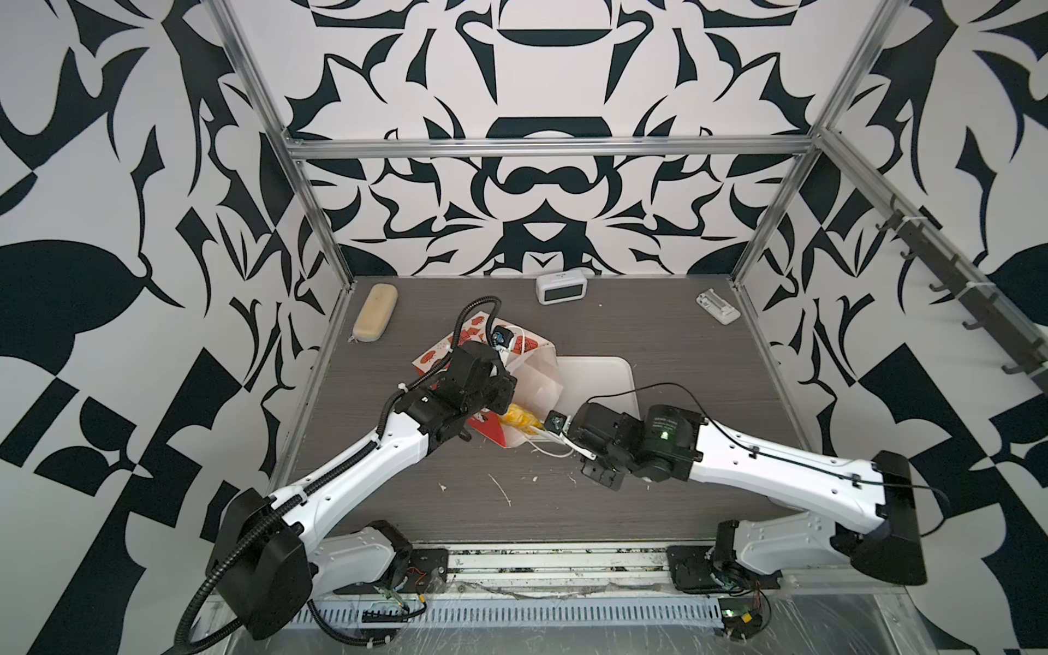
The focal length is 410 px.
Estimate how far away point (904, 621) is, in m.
0.703
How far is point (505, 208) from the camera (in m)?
1.099
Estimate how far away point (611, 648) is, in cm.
67.9
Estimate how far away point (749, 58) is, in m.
0.827
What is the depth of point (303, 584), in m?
0.438
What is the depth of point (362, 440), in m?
0.502
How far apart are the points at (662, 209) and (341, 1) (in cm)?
83.9
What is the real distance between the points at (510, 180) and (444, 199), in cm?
18.3
